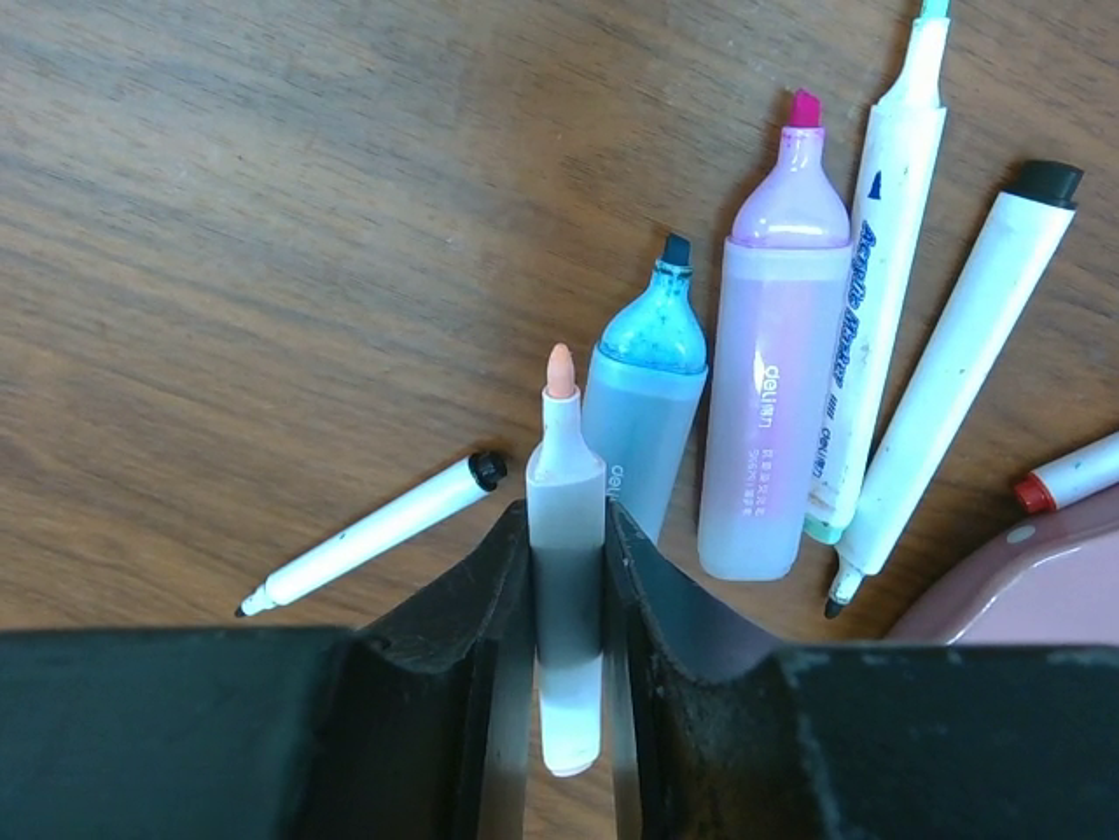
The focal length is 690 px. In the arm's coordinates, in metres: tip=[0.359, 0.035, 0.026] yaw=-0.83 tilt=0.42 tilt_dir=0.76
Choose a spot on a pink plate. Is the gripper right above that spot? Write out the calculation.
Pink plate: pixel (1032, 578)
Going straight down, the gripper lands at: (567, 513)
Error right in the image ≈ 0.102 m
Error up in the image ≈ -0.013 m
Image right, in the arm's axes = (cos(yaw), sin(yaw)) = (cos(-0.83), sin(-0.83)) = (0.675, -0.738)
Image up, in the arm's axes = (-sin(yaw), cos(yaw)) = (0.738, 0.675)
Move = error right * image right + error up * image up = 0.102 * (0.675, -0.738) + (-0.013) * (0.738, 0.675) = (0.059, -0.084) m
Goal = tip + move = (0.359, 0.035) + (0.059, -0.084) = (0.418, -0.049) m
Distance to move = sqrt(0.059^2 + (-0.084)^2) = 0.103 m
Lined up (within 0.02 m)? 0.103 >= 0.02, so no
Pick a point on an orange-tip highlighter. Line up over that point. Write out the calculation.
Orange-tip highlighter: pixel (563, 447)
Going straight down, the gripper lands at: (567, 513)
Error right in the image ≈ 0.000 m
Error up in the image ≈ 0.026 m
Image right, in the arm's axes = (cos(yaw), sin(yaw)) = (cos(-0.83), sin(-0.83)) = (0.675, -0.738)
Image up, in the arm's axes = (-sin(yaw), cos(yaw)) = (0.738, 0.675)
Move = error right * image right + error up * image up = 0.000 * (0.675, -0.738) + 0.026 * (0.738, 0.675) = (0.019, 0.018) m
Goal = tip + move = (0.359, 0.035) + (0.019, 0.018) = (0.378, 0.053) m
Distance to move = sqrt(0.019^2 + 0.018^2) = 0.026 m
Already lined up (within 0.02 m)? 0.026 >= 0.02, so no
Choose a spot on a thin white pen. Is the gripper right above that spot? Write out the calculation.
Thin white pen: pixel (368, 539)
Going straight down, the gripper lands at: (567, 513)
Error right in the image ≈ -0.049 m
Error up in the image ≈ -0.016 m
Image right, in the arm's axes = (cos(yaw), sin(yaw)) = (cos(-0.83), sin(-0.83)) = (0.675, -0.738)
Image up, in the arm's axes = (-sin(yaw), cos(yaw)) = (0.738, 0.675)
Move = error right * image right + error up * image up = -0.049 * (0.675, -0.738) + (-0.016) * (0.738, 0.675) = (-0.045, 0.025) m
Goal = tip + move = (0.359, 0.035) + (-0.045, 0.025) = (0.314, 0.060) m
Distance to move = sqrt((-0.045)^2 + 0.025^2) = 0.051 m
Lined up (within 0.02 m)? 0.051 >= 0.02, so no
